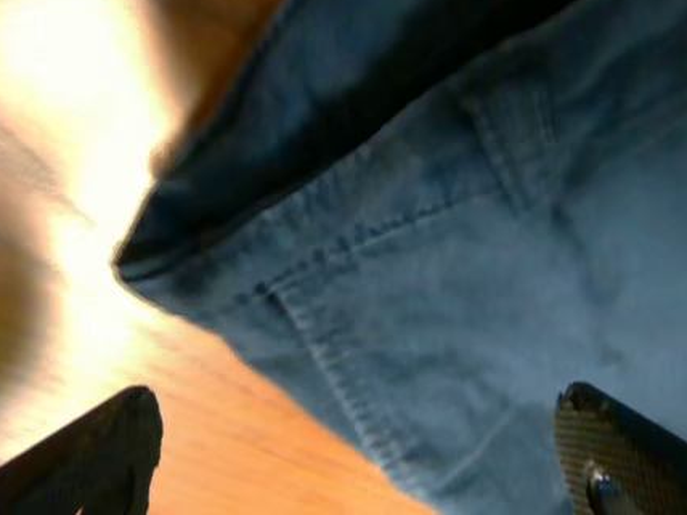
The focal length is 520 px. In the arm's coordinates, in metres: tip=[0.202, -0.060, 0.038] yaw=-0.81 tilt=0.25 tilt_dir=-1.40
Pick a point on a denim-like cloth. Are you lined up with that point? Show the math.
Denim-like cloth: pixel (512, 193)
Going straight down, the gripper lands at: (316, 254)
Offset right in the image ≈ 0.053 m
Offset up in the image ≈ 0.011 m
Image right, in the arm's axes = (cos(yaw), sin(yaw)) = (cos(-0.81), sin(-0.81)) = (0.689, -0.724)
Image up, in the arm's axes = (-sin(yaw), cos(yaw)) = (0.724, 0.689)
Move = offset right · image right + offset up · image up = 0.053 · (0.689, -0.724) + 0.011 · (0.724, 0.689) = (0.044, -0.031) m
New position = tip + move = (0.202, -0.060) + (0.044, -0.031) = (0.246, -0.091) m
Length of the move = √(0.044² + (-0.031)²) = 0.054 m
Lined up (within 0.02 m)? 0.054 ≥ 0.02, so no
